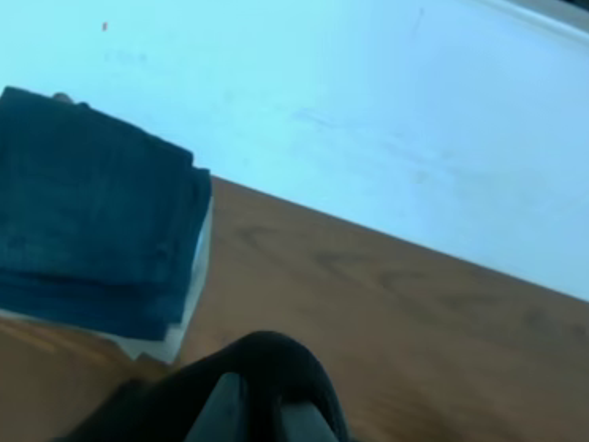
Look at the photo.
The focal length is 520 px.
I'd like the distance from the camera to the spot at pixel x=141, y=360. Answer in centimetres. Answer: 50.6 centimetres
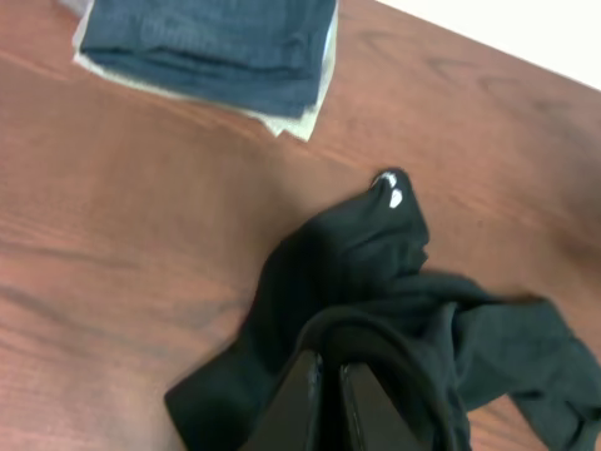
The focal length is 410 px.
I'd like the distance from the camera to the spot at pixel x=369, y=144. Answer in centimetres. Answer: 52.0 centimetres
